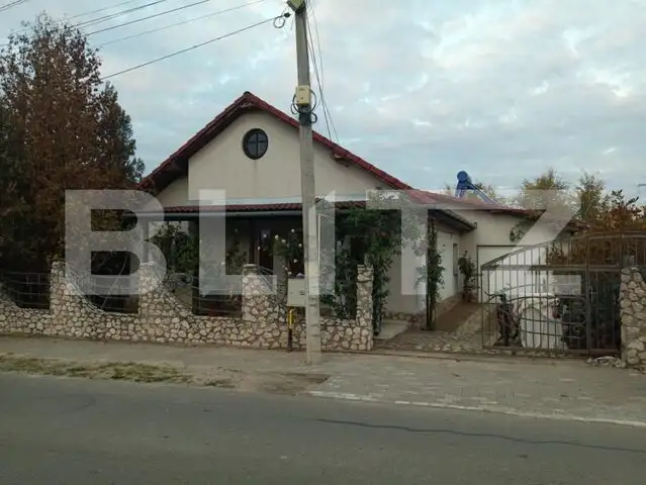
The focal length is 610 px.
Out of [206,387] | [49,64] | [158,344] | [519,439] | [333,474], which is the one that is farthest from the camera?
[49,64]

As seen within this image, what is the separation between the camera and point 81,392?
8.62m

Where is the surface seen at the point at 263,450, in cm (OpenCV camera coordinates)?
(-55, 191, 564)

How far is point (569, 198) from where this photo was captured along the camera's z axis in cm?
3469

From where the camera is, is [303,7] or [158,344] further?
[158,344]

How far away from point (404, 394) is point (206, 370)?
3621mm

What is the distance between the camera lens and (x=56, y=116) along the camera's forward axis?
14.9 m

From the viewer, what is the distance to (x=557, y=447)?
19.4 ft

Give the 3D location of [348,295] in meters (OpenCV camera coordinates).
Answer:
(0.51, 1.07, 12.31)

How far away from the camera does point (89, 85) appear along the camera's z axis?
1630 centimetres

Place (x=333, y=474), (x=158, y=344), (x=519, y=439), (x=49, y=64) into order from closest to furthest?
(x=333, y=474) → (x=519, y=439) → (x=158, y=344) → (x=49, y=64)

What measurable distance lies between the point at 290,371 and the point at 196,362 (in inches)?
76.9

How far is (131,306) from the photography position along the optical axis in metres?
14.8

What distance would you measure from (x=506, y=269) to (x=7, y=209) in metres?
10.8

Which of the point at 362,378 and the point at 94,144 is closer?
the point at 362,378

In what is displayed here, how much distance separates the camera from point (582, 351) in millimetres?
10719

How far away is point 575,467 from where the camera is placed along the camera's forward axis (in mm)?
5230

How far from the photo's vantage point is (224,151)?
59.3 feet

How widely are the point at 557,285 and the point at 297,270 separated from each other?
18.8 feet

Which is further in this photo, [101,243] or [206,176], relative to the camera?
[206,176]

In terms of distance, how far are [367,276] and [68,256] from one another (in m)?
7.40

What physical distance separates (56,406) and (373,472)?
4554 millimetres

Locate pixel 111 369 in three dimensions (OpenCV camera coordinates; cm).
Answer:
(-364, 219, 1056)
